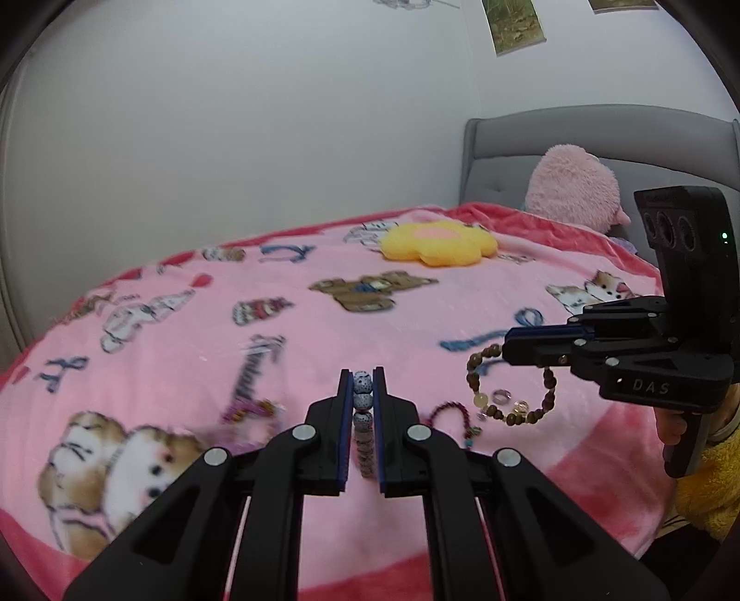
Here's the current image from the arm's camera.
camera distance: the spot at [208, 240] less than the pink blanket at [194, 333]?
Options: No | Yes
No
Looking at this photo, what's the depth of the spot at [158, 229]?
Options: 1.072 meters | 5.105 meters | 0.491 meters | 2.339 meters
1.072 meters
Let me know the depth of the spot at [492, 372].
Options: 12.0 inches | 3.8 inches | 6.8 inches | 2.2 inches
12.0 inches
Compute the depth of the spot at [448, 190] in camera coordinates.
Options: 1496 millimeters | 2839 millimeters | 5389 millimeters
1496 millimeters
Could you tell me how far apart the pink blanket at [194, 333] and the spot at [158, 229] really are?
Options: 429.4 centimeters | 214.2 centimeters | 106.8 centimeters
106.8 centimeters
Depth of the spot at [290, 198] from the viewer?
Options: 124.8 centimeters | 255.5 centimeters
124.8 centimeters
